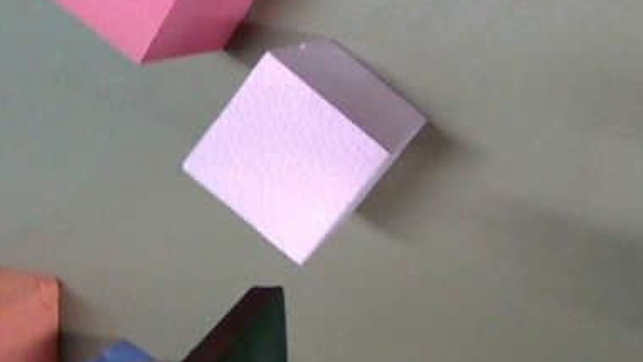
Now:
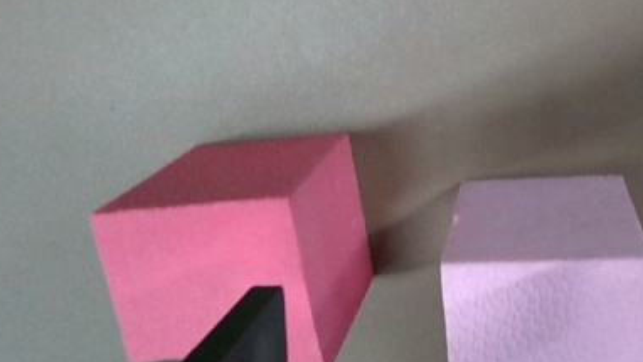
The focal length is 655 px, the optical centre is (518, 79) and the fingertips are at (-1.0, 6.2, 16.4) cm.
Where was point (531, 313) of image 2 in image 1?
[292, 126]
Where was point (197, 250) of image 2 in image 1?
out of view
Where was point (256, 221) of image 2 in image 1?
out of view
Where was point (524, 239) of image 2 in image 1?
[331, 87]
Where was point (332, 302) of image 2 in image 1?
[184, 27]
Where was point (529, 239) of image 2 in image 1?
[334, 89]
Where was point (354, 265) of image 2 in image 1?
[216, 26]
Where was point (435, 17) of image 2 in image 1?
out of view
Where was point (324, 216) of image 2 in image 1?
out of view
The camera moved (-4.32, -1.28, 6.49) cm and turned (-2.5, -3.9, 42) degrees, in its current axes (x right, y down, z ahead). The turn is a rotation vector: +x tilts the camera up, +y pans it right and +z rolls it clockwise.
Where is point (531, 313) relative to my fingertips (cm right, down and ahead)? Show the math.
Same point in image 1: (292, 126)
Lens distortion: small
Corrected for the turn = (292, 126) rotated by (2.5, 3.9, -42) degrees = (415, 219)
Disparity in x = 415 - 531 = -116 px
Pixels from centre = 415 - 518 = -103 px
Depth = (focal length * move right - pixels from centre * move ahead) / disparity = (655 * (-4.32) - (-103) * 6.49) / (-116) = (-2829.6 - (-668.47)) / (-116) = -2161.13 / (-116) = 18.6 cm
Right of the camera = (x - centre x) * depth / focal length = (531 - 518) * 18.6 / 655 = 0.4 cm
Down from the camera = (y - centre y) * depth / focal length = (313 - 79) * 18.6 / 655 = 6.6 cm
Offset = (right, down, depth) - fingertips = (0.4, 6.6, 18.6) - (-1.0, 6.2, 16.4) = (1.4, 0.4, 2.2) cm
Between the fingers? no
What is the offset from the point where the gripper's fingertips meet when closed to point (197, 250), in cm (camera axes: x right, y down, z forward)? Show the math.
Same point in image 1: out of view, so can't triangulate
Estimated depth: about 18.7 cm
Right of the camera = (x - centre x) * depth / focal length = (197 - 518) * 18.7 / 655 = -9.2 cm
Down from the camera = (y - centre y) * depth / focal length = (250 - 79) * 18.7 / 655 = 4.9 cm
Offset = (right, down, depth) - fingertips = (-9.2, 4.9, 18.7) - (-1.0, 6.2, 16.4) = (-8.2, -1.3, 2.3) cm
Between the fingers? no
